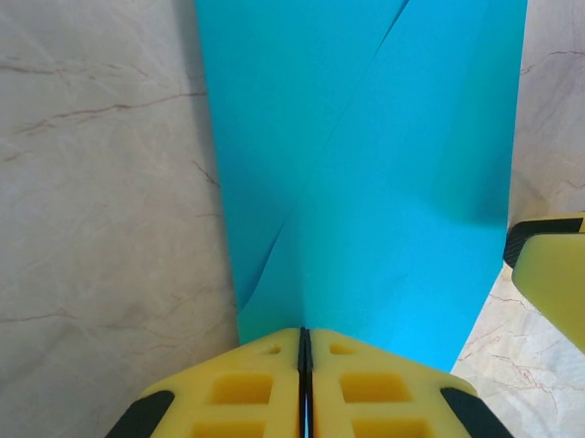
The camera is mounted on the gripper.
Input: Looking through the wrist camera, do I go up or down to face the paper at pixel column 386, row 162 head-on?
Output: up
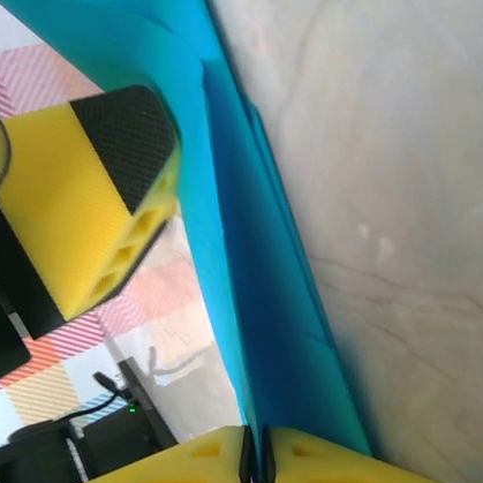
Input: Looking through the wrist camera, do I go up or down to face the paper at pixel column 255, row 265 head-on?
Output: up
